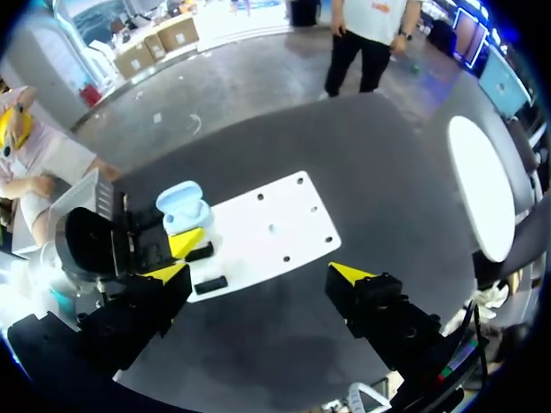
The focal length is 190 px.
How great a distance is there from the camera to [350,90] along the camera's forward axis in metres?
1.329

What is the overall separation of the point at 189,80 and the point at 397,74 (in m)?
2.437

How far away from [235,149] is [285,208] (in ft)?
0.561

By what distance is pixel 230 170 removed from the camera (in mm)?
371

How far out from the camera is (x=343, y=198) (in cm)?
34.5

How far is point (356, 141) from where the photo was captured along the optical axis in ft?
1.263

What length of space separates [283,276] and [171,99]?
2024 millimetres

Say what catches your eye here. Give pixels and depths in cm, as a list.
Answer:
- light-blue earbud case (182,208): 16.6 cm

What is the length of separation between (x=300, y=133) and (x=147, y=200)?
14.84 inches

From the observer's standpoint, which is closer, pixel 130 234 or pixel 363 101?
pixel 130 234

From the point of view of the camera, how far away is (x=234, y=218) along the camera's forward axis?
33.4 centimetres

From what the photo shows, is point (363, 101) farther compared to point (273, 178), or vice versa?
point (363, 101)

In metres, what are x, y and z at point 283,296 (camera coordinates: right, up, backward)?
(0.015, -0.153, -0.295)

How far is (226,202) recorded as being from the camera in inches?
13.56

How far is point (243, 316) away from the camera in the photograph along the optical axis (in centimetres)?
28.4

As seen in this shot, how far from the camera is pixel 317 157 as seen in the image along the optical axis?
0.375m

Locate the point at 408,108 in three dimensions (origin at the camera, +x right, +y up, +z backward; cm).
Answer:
(128.2, 91.3, -127.9)

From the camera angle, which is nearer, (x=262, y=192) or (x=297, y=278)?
(x=297, y=278)
